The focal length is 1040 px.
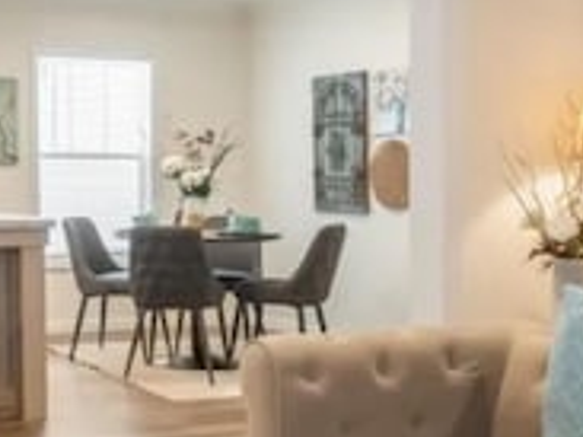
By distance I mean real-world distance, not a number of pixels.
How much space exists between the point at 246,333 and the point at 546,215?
2913 mm

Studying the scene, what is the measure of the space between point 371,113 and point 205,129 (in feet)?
4.86

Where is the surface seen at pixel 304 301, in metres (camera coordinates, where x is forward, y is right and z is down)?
(5.97, 0.05, 0.46)

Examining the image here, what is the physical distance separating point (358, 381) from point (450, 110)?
6.47ft

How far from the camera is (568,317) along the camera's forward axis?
2.35 metres

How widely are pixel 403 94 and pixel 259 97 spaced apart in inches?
64.3

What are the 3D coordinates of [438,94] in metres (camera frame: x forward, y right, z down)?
(4.25, 0.53, -0.48)

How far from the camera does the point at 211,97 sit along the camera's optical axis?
8.03m

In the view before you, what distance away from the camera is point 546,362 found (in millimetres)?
2537

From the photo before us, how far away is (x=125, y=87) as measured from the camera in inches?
304

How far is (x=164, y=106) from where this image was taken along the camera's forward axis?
7.83 metres

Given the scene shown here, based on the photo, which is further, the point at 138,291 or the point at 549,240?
the point at 138,291

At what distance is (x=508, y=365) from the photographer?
8.65 ft

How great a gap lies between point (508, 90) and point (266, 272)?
3808 mm

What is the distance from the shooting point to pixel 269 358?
2419 mm

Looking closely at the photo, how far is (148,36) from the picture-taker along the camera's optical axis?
775 centimetres

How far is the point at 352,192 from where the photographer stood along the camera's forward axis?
23.6ft

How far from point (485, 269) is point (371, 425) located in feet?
6.53

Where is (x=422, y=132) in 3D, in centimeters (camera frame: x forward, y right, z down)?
(434, 48, -34)

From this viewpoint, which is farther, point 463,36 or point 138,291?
point 138,291
